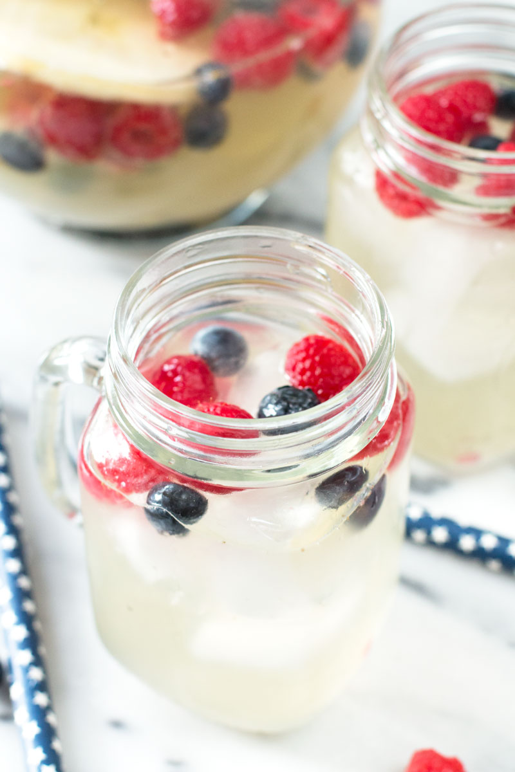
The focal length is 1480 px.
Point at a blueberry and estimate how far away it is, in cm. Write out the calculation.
Position in the image: (174, 507)
Edge pixels: (145, 510), (207, 505)
Apparent span = sqrt((207 - 145)^2 + (510 - 505)^2) = 62 px
Actual span: about 1.5 cm
Distance from the camera = focal length * actual span / apparent span = 1480 * 1.5 / 62 = 35.8 cm
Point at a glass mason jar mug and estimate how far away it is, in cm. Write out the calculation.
Position in the image: (237, 486)
Edge pixels: (233, 231), (241, 726)
Apparent span = sqrt((241 - 233)^2 + (726 - 231)^2) = 495 px
Actual span: about 12.4 cm
Distance from the camera = focal length * actual span / apparent span = 1480 * 12.4 / 495 = 37.1 cm
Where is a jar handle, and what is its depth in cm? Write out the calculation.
Position in the image: (58, 414)
Edge pixels: (53, 501), (73, 339)
Apparent span = sqrt((73 - 53)^2 + (501 - 339)^2) = 163 px
Actual span: about 4.5 cm
Distance from the camera = focal length * actual span / apparent span = 1480 * 4.5 / 163 = 40.9 cm
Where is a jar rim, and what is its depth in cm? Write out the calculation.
Position in the image: (299, 424)
Edge pixels: (107, 359), (394, 371)
Apparent span = sqrt((394 - 107)^2 + (371 - 359)^2) = 287 px
Actual span: about 6.8 cm
Distance from the camera = focal length * actual span / apparent span = 1480 * 6.8 / 287 = 35.1 cm
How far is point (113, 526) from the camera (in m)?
0.369
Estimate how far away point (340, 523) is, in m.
0.359
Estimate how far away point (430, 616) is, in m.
0.437
